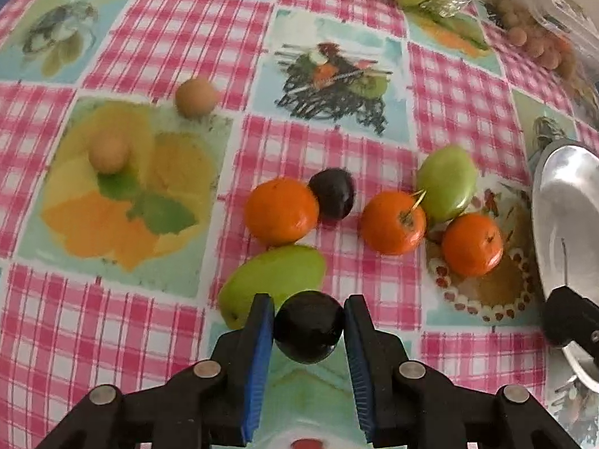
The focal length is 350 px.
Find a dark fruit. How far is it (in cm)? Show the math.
Location: (309, 320)
Endpoints: (277, 311), (338, 341)
Apparent span = √((338 - 277)² + (341 - 311)²) = 68 px
True span ≈ 2.4 cm
Distance = focal length · true span / apparent span = 350 · 2.4 / 68 = 12.4 cm
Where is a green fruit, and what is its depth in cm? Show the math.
Location: (284, 272)
Endpoints: (219, 306), (321, 255)
Apparent span = √((321 - 219)² + (306 - 255)²) = 114 px
True span ≈ 5.5 cm
Distance = focal length · true span / apparent span = 350 · 5.5 / 114 = 16.9 cm
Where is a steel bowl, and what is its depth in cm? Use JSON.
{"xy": [589, 238], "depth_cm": 26.2}
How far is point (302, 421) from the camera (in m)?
0.16
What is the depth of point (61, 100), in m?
0.19
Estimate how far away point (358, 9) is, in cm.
28.5
